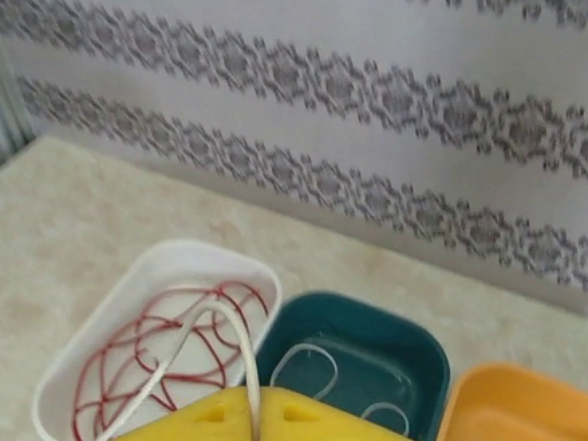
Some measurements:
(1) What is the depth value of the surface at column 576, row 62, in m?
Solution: Measured from the camera, the surface at column 576, row 62 is 0.438 metres away.
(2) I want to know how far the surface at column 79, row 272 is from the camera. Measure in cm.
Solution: From the lens, the surface at column 79, row 272 is about 61.6 centimetres away.
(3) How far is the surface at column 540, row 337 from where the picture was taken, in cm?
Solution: Measured from the camera, the surface at column 540, row 337 is 57.9 centimetres away.
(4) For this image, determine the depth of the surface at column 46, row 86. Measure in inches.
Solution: The z-distance from the camera to the surface at column 46, row 86 is 28.4 inches.
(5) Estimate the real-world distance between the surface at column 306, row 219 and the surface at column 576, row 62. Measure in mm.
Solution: Straight-line distance, the surface at column 306, row 219 to the surface at column 576, row 62: 346 millimetres.
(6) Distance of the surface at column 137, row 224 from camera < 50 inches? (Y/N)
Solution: Y.
